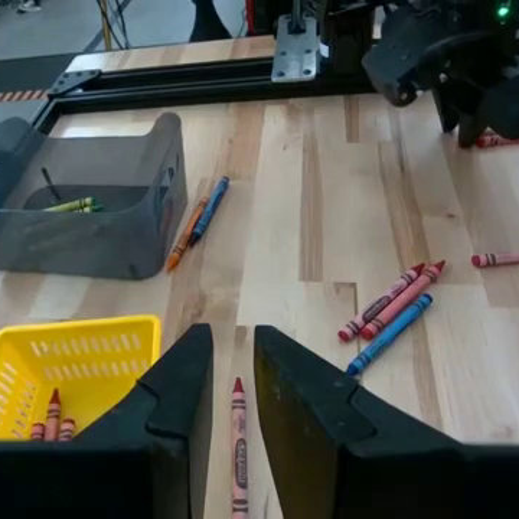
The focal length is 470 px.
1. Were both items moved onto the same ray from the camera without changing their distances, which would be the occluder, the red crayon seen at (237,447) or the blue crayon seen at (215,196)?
The red crayon.
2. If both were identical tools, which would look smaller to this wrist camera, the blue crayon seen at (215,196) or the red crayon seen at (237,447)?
The blue crayon.
